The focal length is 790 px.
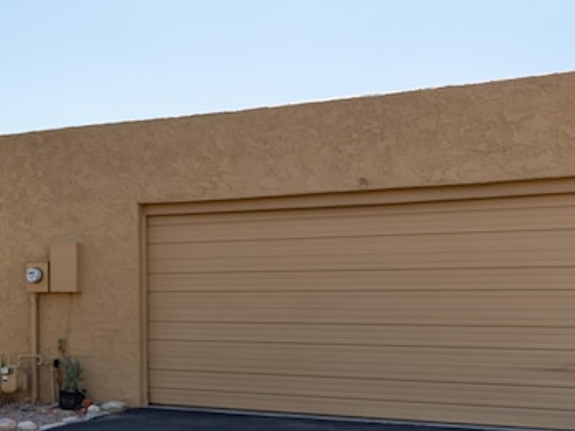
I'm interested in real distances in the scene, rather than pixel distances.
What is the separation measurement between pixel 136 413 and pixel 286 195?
10.5ft

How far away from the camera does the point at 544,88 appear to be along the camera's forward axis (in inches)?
308

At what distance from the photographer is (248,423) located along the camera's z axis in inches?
339

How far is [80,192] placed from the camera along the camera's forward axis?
10157mm

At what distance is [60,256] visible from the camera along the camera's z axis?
10015mm

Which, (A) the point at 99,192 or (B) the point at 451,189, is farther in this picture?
(A) the point at 99,192

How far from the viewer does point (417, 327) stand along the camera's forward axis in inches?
330

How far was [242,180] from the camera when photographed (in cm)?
921

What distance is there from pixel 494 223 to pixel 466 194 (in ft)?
1.39

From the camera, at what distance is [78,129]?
1019cm

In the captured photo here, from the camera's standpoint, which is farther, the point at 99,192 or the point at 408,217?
the point at 99,192

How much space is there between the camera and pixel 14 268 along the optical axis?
10493 mm

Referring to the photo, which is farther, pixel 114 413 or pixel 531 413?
pixel 114 413

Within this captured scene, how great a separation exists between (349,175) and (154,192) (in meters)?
2.53

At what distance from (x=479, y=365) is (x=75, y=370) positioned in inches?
197

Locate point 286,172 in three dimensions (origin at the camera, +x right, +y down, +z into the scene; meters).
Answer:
(-0.01, -0.48, 8.97)

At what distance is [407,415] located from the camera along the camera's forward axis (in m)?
8.37

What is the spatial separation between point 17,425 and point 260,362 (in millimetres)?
2788

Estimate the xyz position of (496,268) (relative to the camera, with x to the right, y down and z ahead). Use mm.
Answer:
(2161, 547, 8082)

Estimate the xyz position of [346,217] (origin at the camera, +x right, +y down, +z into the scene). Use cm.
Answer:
(66, 2, 883)

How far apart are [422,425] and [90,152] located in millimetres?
5305
